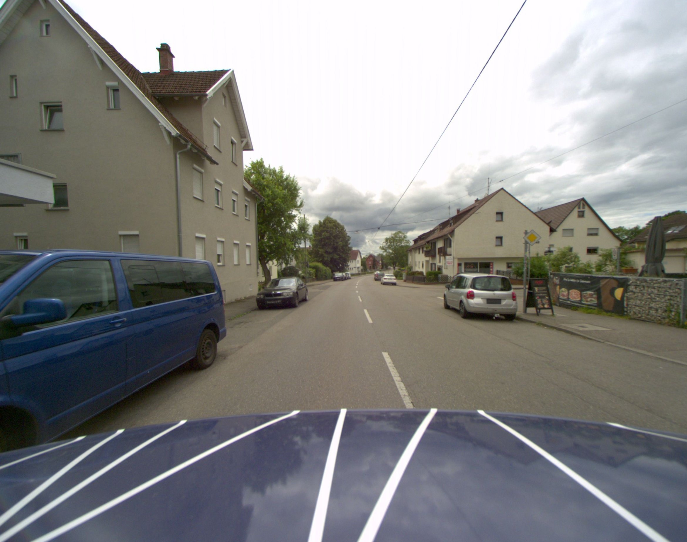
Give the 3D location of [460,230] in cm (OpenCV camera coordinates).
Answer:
(1329, -453, 3039)

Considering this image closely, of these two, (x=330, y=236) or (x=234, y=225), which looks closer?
(x=234, y=225)

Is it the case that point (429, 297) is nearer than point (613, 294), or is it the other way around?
point (613, 294)

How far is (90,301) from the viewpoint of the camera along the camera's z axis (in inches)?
110

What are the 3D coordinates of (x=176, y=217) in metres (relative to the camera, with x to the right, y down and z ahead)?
(-6.35, -2.03, 10.23)

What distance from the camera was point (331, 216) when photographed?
6960 cm

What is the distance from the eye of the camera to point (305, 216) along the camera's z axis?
1544 inches

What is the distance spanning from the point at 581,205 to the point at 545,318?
41552 millimetres

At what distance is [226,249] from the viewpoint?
1441 centimetres

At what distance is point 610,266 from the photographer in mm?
27674

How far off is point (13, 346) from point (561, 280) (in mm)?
14554

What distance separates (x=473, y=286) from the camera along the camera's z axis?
898cm

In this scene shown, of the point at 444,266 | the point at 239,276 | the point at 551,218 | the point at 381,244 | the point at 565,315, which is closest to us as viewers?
the point at 565,315

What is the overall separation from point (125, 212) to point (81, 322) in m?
9.70

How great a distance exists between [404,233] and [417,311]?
214 ft

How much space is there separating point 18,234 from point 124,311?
491 inches

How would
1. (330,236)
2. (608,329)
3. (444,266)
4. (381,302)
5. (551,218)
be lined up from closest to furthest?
(608,329)
(381,302)
(444,266)
(551,218)
(330,236)

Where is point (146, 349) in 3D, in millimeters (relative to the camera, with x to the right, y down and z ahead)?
(-2374, 952, 3204)

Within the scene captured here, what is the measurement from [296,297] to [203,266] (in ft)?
14.7

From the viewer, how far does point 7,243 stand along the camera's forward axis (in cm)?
1031

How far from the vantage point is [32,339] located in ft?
6.30

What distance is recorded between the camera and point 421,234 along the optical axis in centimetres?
5352

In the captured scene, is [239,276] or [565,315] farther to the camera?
[239,276]
